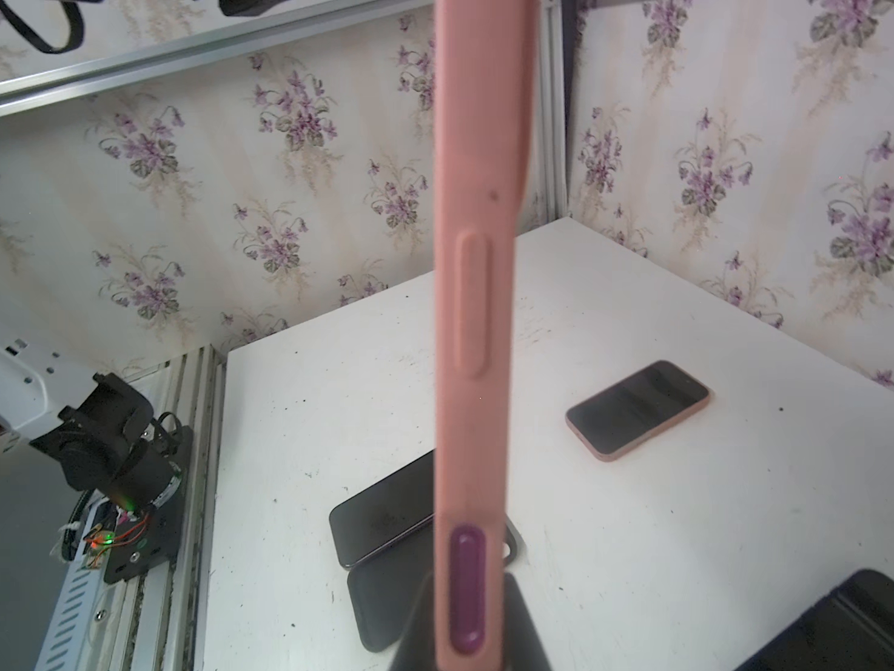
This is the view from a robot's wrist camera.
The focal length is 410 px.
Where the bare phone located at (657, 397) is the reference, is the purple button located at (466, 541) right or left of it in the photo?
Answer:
Left.
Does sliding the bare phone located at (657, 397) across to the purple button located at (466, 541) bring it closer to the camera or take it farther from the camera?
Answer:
Closer.
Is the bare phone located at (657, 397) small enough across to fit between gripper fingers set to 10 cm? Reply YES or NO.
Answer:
YES.
